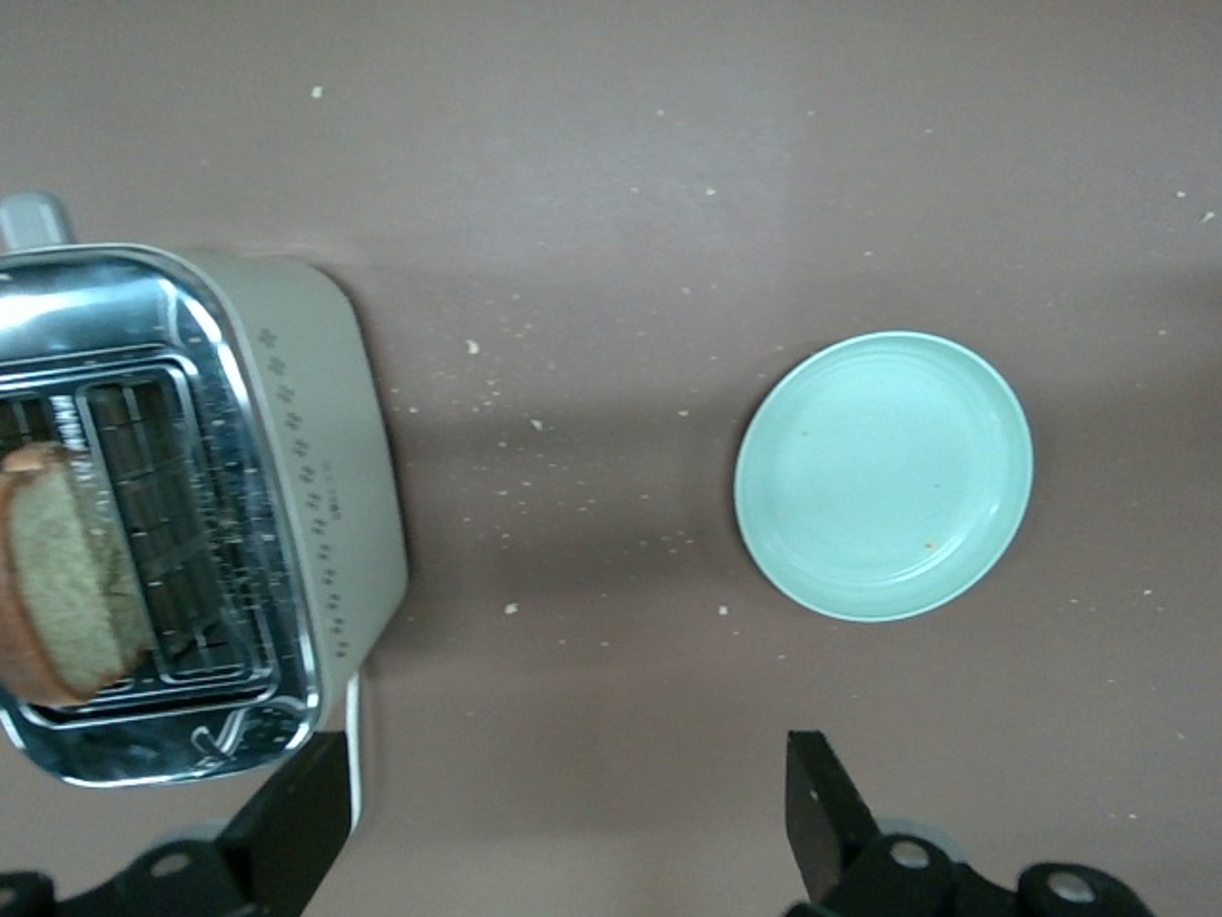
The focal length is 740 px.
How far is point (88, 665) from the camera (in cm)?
30.7
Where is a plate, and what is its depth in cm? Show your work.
Pixel: (884, 472)
Endpoints: (736, 476), (1032, 476)
Size in the image = 1032 - 736 = 296 px
True size: about 20.0 cm
Distance from the camera = focal length * true size / size in the image = 740 * 20.0 / 296 = 50.0 cm
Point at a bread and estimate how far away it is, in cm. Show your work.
Pixel: (73, 625)
Endpoints: (75, 453), (75, 703)
Size in the image = 703 - 453 = 250 px
True size: about 10.3 cm
Distance from the camera = focal length * true size / size in the image = 740 * 10.3 / 250 = 30.5 cm
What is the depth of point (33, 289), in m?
0.293
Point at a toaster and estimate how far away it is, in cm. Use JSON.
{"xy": [210, 377], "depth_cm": 30.4}
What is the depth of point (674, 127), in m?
0.456
